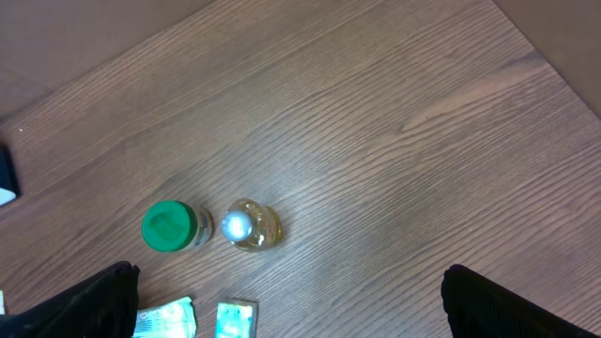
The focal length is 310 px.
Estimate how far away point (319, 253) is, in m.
0.447
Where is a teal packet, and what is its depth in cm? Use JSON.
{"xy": [165, 320], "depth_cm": 42.0}
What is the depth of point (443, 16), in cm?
50.7
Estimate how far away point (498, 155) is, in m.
0.454
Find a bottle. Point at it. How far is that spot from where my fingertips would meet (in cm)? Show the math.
Where the fingertips would meet: pixel (297, 279), depth ≈ 9.5 cm
Bottle: pixel (176, 226), depth ≈ 38.6 cm
Ahead = object depth − fingertip depth = 38.6 − 9.5 = 29.1 cm
Right of the fingertips ≈ -15.4 cm
Down from the fingertips ≈ 4.0 cm
Straight-line distance = √(ahead² + right² + down²) = √(29.1² + (-15.4)² + 4.0²) = 33.2 cm
